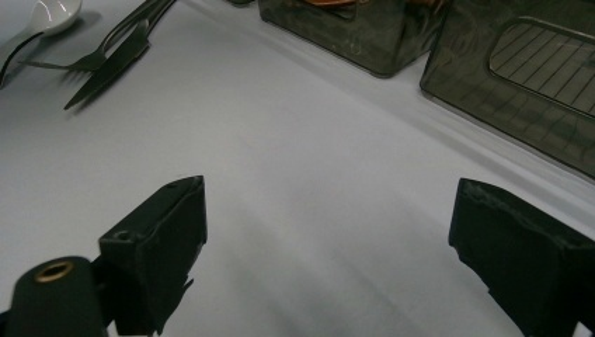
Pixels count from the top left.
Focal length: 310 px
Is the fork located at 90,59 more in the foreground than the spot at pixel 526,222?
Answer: No
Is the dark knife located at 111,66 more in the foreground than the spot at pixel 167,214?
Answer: No
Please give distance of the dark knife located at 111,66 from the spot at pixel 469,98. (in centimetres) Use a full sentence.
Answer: The distance separating the dark knife located at 111,66 and the spot at pixel 469,98 is roughly 25.1 cm.
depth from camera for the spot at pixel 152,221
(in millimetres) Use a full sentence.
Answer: From where the picture was taken, the spot at pixel 152,221 is about 65 mm away.
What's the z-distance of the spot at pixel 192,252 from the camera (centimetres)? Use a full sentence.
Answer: In camera coordinates, the spot at pixel 192,252 has a depth of 8.0 cm.
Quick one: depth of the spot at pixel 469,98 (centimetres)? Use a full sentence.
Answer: The estimated depth of the spot at pixel 469,98 from the camera is 18.5 cm.
